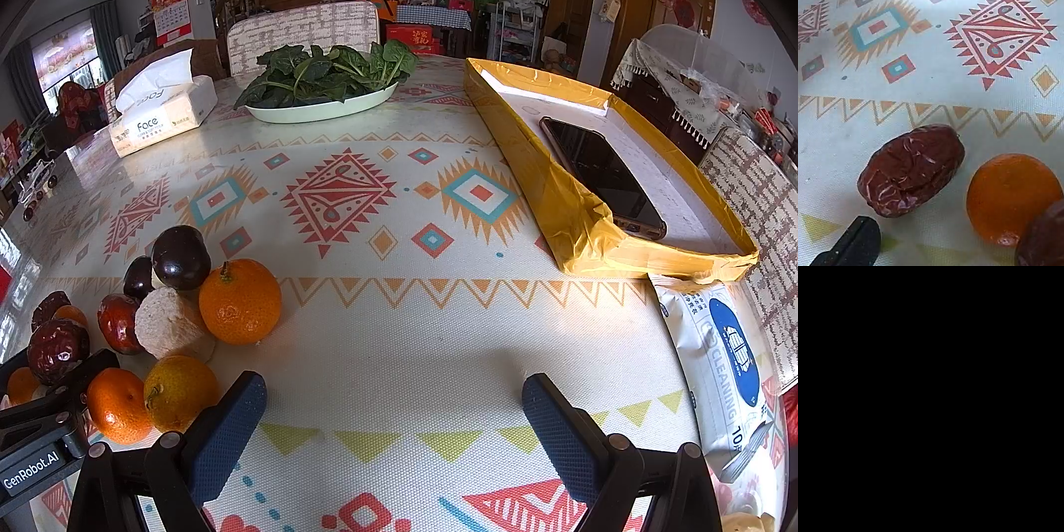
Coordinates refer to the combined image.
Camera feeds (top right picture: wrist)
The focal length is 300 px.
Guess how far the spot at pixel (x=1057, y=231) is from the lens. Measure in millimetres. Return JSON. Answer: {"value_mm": 65}
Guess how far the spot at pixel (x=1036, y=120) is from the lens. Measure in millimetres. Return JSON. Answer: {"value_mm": 138}
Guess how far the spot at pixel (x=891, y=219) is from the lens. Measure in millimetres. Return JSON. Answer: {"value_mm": 125}
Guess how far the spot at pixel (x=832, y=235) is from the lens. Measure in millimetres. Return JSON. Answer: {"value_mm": 126}
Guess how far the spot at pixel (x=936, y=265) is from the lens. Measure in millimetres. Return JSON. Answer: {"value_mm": 109}
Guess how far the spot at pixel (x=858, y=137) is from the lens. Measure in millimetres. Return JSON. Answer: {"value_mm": 155}
